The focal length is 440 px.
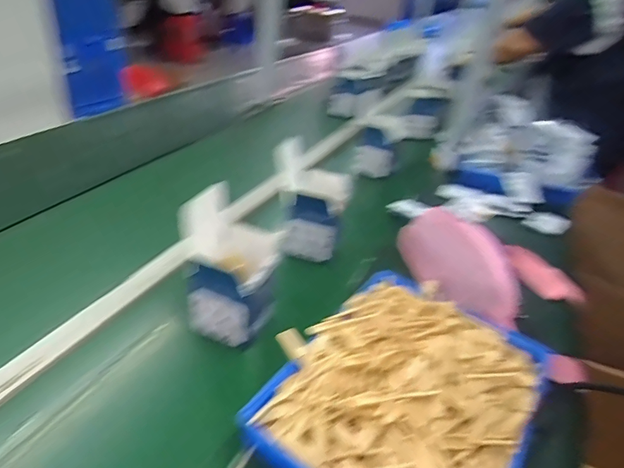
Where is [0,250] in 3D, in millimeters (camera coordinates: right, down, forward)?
(-542, 29, 717)

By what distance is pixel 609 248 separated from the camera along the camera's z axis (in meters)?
0.96

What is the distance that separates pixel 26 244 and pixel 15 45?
165.5 cm

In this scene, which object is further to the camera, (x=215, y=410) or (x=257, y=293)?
(x=215, y=410)

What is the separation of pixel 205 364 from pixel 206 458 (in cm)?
11.7

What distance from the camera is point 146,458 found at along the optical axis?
0.54 m

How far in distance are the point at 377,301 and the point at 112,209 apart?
522mm

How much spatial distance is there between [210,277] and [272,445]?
7.72 inches

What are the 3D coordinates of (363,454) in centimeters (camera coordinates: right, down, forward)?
(4.8, 20.6, 41.3)

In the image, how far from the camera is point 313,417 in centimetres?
44.1

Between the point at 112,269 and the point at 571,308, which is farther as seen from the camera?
the point at 112,269

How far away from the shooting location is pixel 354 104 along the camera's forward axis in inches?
46.55

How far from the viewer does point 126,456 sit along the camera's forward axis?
0.53 metres

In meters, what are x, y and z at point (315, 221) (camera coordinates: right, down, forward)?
(0.005, -0.020, 0.676)

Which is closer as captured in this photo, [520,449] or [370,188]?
[520,449]

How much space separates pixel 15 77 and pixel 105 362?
2.01 metres

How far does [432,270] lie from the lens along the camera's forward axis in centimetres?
72.1

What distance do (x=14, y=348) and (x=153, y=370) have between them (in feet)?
1.17

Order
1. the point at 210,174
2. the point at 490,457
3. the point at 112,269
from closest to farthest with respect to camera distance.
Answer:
the point at 490,457 < the point at 112,269 < the point at 210,174

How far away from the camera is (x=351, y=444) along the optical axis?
42.1 cm

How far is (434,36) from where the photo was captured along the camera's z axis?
2286mm

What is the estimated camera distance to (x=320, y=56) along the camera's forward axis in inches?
65.90

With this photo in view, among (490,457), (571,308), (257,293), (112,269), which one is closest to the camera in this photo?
(490,457)
